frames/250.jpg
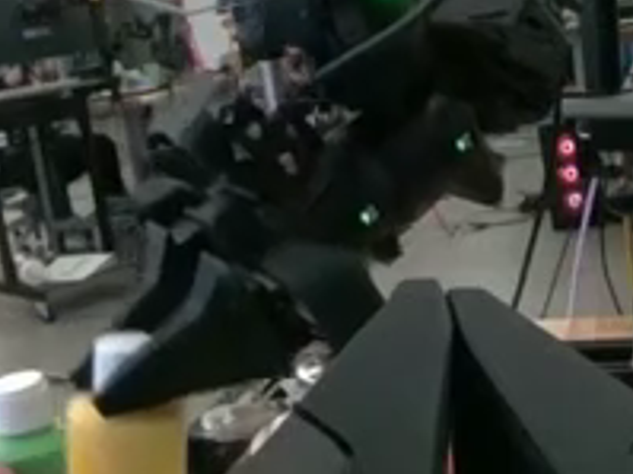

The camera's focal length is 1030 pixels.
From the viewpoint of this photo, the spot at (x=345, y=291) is 36.7cm away.
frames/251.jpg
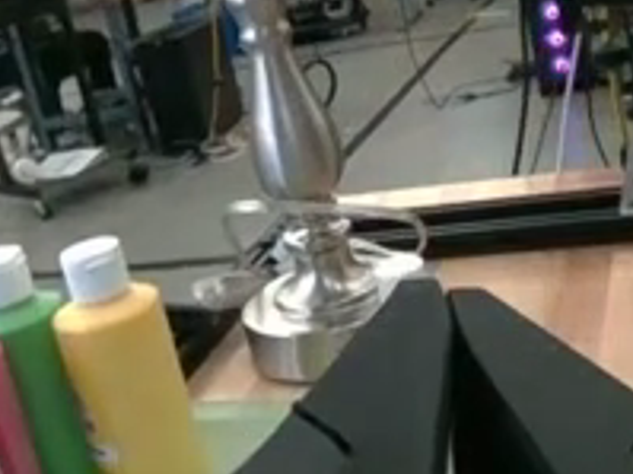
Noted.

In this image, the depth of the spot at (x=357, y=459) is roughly 6.9cm.
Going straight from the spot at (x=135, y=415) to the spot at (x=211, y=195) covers 274.7cm.
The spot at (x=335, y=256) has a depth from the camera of 64.1cm.
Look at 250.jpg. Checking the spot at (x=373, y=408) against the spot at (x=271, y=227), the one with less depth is the spot at (x=373, y=408).
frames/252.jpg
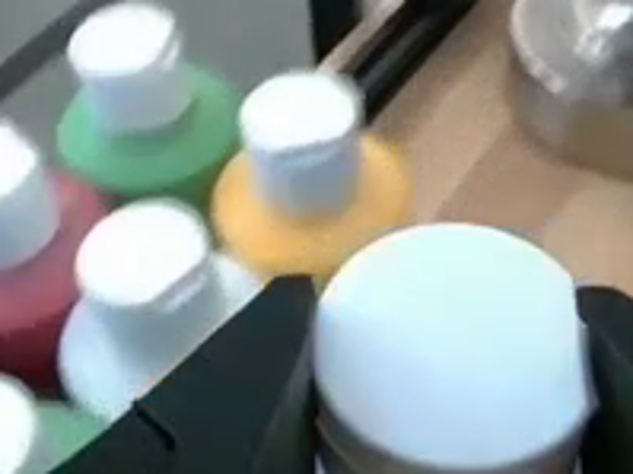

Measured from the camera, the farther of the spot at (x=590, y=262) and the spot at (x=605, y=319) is the spot at (x=590, y=262).
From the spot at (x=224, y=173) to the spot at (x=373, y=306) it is 17.2cm.
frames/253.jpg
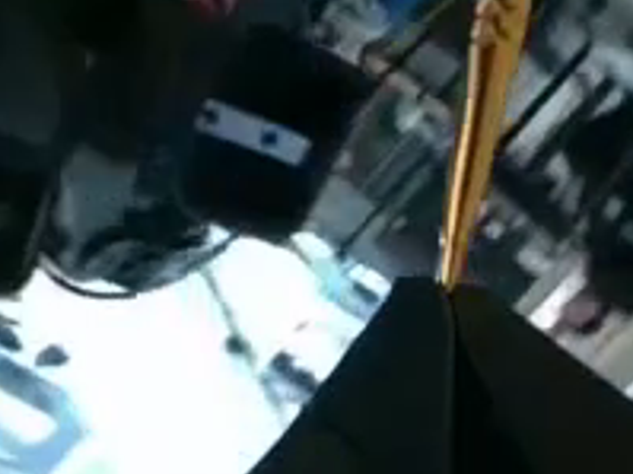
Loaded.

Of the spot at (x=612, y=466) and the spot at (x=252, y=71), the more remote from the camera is the spot at (x=252, y=71).
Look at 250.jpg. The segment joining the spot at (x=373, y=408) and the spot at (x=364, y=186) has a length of 30.5cm.
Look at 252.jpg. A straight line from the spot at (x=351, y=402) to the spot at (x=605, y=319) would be 2.6cm long.
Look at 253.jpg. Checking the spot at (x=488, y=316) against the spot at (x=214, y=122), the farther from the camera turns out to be the spot at (x=214, y=122).
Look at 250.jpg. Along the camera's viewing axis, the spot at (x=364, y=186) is 38.0cm out.
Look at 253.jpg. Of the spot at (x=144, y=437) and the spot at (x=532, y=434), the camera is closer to the spot at (x=532, y=434).
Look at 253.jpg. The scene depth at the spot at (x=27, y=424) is 415.2cm.
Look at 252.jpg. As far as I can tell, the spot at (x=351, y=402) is 8.8cm from the camera.
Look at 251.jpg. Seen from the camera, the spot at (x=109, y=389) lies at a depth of 47.2cm.
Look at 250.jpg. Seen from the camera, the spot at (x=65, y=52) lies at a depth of 357.6cm.
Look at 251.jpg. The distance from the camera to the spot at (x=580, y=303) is 53.2cm.
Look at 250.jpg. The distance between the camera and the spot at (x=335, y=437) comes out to 7.3cm.
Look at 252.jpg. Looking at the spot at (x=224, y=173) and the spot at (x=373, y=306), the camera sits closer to the spot at (x=373, y=306).
